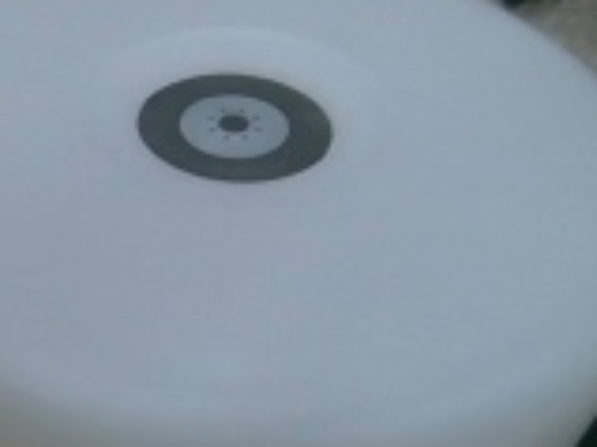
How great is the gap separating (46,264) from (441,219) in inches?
1.19

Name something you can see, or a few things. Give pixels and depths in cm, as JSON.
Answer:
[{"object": "cylinder", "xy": [238, 347], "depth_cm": 5.4}]

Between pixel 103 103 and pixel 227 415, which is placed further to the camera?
pixel 103 103

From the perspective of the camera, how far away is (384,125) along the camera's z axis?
7.6 cm

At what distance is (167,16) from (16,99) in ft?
0.067

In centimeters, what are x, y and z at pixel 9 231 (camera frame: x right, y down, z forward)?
(-2.2, 0.0, 5.9)

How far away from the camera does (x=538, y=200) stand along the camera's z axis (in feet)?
0.231

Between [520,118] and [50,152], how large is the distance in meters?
0.042

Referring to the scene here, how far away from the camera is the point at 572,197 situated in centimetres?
7.1

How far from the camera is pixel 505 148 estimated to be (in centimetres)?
7.5

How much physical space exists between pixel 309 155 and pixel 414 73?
0.018 metres

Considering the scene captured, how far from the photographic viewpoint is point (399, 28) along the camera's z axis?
88mm

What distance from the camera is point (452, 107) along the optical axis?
7.9 centimetres

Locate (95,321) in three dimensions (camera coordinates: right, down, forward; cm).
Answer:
(-1.4, 0.7, 5.3)

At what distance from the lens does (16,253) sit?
0.057 meters

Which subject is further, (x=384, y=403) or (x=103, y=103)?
(x=103, y=103)

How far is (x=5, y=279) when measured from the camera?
55 mm
